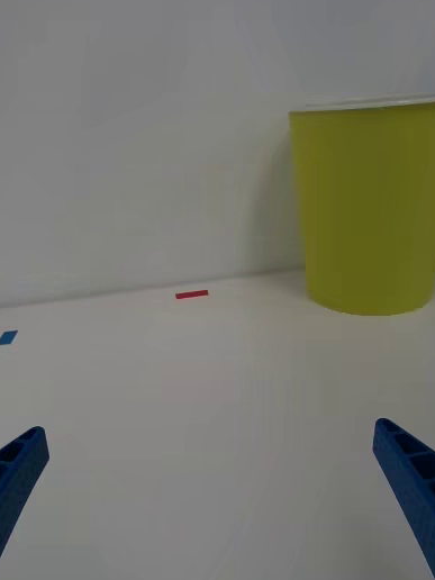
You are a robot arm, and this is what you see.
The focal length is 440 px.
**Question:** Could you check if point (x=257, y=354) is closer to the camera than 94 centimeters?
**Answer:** Yes.

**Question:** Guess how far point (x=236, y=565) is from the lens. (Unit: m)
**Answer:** About 0.237 meters.

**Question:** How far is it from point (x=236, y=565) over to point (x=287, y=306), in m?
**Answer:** About 0.360 meters.

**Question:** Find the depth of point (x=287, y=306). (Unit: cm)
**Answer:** About 56.2 centimeters.

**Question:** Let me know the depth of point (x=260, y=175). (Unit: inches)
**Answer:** About 24.0 inches.

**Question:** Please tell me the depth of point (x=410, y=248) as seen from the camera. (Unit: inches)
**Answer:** About 18.8 inches.

